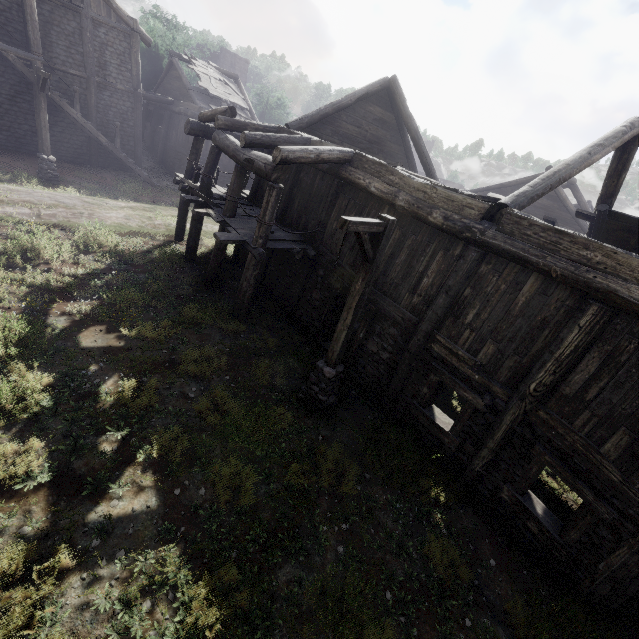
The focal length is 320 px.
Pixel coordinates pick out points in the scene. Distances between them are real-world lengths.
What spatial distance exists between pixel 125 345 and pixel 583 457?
389 inches

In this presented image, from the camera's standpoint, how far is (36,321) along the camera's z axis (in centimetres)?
777

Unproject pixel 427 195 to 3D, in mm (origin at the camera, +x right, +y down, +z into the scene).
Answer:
(2564, -2942, 7562)

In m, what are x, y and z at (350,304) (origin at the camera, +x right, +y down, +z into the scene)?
(0.67, -0.33, 6.85)

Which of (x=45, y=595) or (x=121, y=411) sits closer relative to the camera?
(x=45, y=595)

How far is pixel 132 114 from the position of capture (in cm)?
2048

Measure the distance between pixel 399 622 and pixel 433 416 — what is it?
3984 mm

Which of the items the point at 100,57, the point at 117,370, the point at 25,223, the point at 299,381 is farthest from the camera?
the point at 100,57

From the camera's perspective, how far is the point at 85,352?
291 inches

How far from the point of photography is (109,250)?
11.9m

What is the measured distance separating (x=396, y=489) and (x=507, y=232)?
18.2 feet

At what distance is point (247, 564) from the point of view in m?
4.68

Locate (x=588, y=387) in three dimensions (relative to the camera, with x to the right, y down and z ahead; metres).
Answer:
(4.62, 1.17, 5.48)

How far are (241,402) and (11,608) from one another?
4.36m

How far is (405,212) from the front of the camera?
26.3ft

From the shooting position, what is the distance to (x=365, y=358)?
30.0 feet

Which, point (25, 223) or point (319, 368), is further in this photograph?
point (25, 223)

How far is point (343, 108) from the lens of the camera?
13.1 m

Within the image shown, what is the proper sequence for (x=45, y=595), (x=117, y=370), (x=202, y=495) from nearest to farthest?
(x=45, y=595) < (x=202, y=495) < (x=117, y=370)

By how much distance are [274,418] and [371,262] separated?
13.4 feet

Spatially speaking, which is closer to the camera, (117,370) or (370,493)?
(370,493)

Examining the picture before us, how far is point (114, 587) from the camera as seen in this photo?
162 inches

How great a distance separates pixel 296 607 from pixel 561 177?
31.6 feet
